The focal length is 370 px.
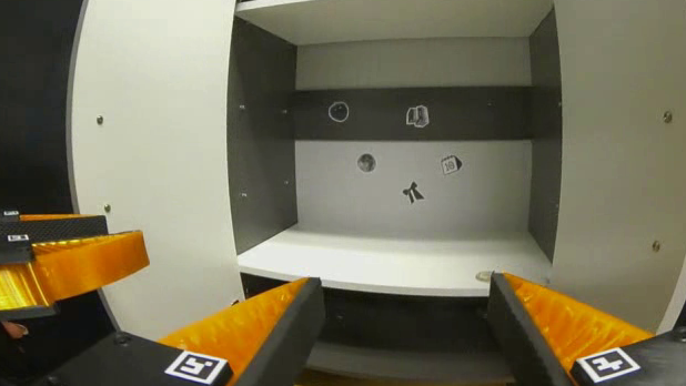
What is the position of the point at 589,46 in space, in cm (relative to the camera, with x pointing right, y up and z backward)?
(24.8, 15.9, -26.5)

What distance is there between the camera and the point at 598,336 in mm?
82

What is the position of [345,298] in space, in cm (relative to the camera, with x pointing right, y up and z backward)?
(-0.1, -27.8, -78.7)

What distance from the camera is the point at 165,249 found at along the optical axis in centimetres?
40.2

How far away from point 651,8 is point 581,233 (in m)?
0.272

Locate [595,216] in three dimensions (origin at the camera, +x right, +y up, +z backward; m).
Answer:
(0.245, -0.040, -0.289)

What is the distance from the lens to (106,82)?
29.3 centimetres

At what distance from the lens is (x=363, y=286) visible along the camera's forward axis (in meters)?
0.487

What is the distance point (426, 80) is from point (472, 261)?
1.322 ft

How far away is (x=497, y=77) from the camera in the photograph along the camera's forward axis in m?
0.613

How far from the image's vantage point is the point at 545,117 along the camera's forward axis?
1.685ft

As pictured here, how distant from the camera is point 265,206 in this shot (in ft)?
2.181

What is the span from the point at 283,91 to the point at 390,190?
318mm

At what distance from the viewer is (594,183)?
0.291 metres

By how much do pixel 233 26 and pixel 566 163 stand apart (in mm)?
541

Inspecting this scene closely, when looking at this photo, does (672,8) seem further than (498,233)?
No

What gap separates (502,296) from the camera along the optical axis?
12.9cm

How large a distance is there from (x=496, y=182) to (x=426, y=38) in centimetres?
36.4

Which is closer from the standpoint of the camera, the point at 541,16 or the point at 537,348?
the point at 537,348

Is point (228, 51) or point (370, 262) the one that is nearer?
point (228, 51)

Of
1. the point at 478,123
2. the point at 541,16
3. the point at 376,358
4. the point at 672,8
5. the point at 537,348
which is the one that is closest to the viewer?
the point at 537,348

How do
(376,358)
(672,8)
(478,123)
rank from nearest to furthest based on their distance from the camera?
(672,8) → (376,358) → (478,123)

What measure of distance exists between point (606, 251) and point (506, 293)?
22.1cm
